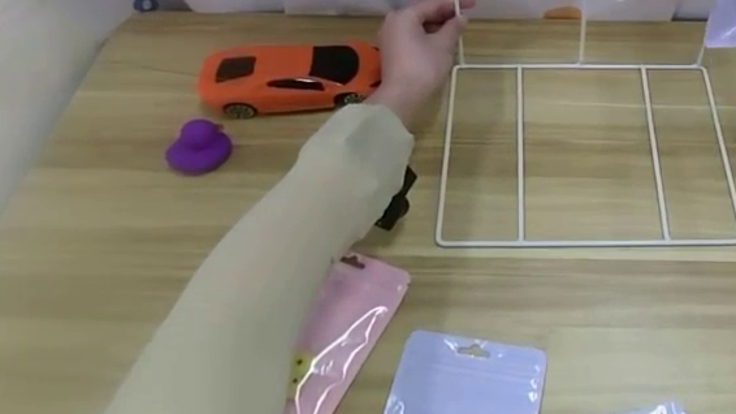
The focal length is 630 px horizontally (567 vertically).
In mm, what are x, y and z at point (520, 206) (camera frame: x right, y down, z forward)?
(125, 2, 525)

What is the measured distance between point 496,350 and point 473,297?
4.6cm

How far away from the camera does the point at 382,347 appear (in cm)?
49.9

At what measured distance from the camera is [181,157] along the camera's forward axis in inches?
23.53

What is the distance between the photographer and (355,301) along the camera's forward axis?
20.07 inches

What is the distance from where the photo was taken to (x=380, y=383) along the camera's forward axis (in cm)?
49.0

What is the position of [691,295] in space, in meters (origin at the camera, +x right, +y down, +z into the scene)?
(0.245, 0.081, 0.459)

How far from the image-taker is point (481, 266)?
1.664ft

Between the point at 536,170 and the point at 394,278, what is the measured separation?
0.154m

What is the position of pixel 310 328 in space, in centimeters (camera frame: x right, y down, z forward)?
(-3.7, 9.5, 50.9)

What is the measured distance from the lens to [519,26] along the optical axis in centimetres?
61.7

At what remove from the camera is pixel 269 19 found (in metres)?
0.669

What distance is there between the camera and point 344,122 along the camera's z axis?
1.417ft

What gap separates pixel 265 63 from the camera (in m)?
0.605
